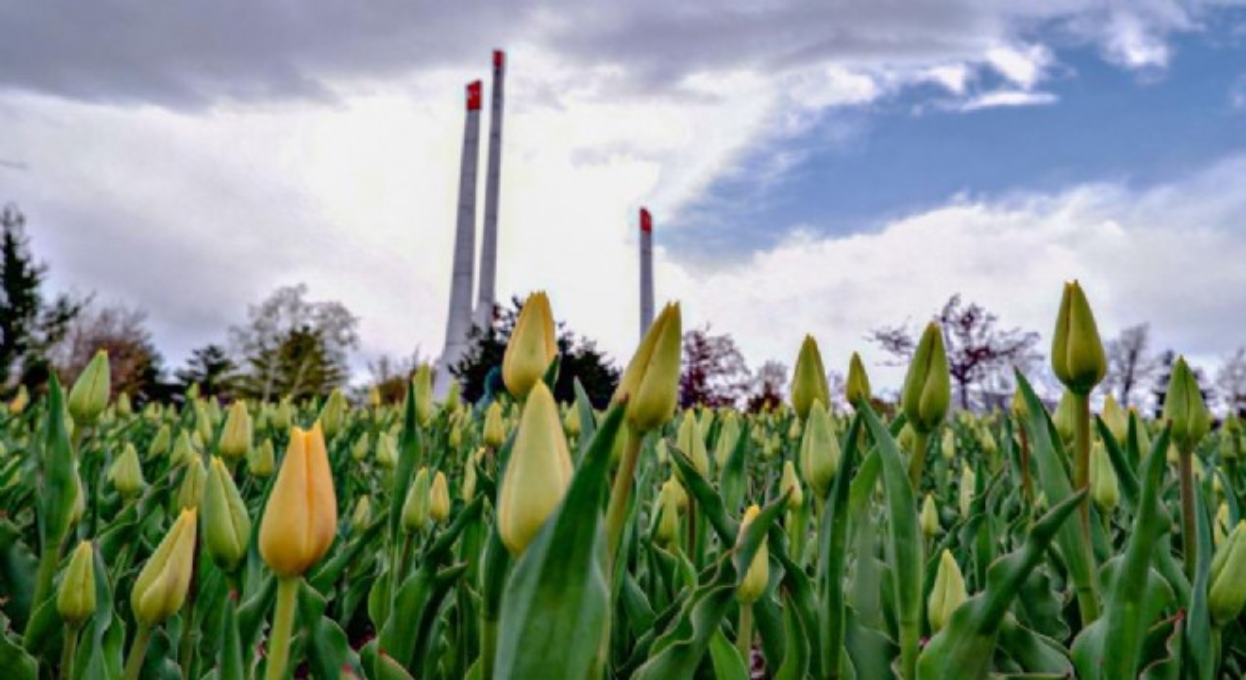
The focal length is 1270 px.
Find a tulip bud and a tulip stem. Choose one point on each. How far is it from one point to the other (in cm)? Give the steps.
Tulip bud: pixel (533, 471), depth ≈ 44.4 cm
Tulip stem: pixel (622, 493), depth ≈ 52.6 cm
Gap across the image ≈ 3.6 cm
Depth gap = 52.6 − 44.4 = 8.2 cm
Total distance = √(gap across the image² + depth gap²) = √(3.6² + 8.2²) = 9.0 cm
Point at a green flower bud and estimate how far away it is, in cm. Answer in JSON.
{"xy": [654, 373], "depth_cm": 53.5}
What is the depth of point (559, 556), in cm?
40.9
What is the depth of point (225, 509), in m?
0.693
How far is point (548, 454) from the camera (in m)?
0.446
